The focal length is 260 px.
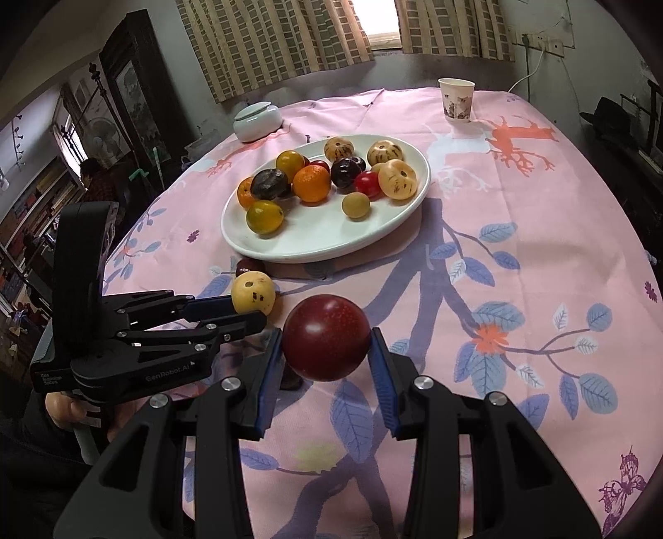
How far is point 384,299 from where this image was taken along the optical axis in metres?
0.20

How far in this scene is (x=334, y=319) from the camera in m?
0.10

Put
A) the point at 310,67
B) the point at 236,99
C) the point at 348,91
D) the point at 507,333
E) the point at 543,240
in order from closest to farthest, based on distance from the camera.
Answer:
the point at 507,333 → the point at 543,240 → the point at 310,67 → the point at 348,91 → the point at 236,99

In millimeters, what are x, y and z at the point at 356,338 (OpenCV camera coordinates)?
(12, 28, 102)

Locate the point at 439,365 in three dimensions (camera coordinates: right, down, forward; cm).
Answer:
(7.3, 6.2, 15.0)

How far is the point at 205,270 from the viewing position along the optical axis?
0.29 meters

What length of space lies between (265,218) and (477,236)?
21.4cm

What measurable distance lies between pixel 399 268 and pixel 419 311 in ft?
0.15

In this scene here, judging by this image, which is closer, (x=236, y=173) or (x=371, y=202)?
(x=371, y=202)

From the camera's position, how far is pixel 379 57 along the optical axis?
2.706 feet

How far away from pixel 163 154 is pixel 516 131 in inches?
75.79

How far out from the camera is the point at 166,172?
147.2 cm

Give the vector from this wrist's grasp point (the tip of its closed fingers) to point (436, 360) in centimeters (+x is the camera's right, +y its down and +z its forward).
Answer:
(7.1, 2.3, 2.3)

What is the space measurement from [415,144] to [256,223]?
0.28m

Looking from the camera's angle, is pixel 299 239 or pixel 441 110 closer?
pixel 299 239

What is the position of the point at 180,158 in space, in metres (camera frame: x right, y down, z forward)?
(-1.031, -0.789, 1.436)

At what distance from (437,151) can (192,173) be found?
1.872 feet

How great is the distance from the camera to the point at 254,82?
103.4cm

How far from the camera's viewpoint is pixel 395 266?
0.21m

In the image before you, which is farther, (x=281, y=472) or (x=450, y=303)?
(x=450, y=303)

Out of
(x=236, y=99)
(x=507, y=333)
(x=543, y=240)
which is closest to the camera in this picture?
(x=507, y=333)

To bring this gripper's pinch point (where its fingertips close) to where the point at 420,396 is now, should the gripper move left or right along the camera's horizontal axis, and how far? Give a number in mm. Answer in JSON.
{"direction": "right", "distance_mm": 28}

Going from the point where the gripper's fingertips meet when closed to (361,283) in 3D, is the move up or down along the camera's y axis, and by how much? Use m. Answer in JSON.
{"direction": "up", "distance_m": 0.026}

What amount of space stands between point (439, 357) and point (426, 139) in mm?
352

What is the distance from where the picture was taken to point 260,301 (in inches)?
7.74

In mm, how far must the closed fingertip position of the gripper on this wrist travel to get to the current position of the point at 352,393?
55

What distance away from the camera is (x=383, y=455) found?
0.12m
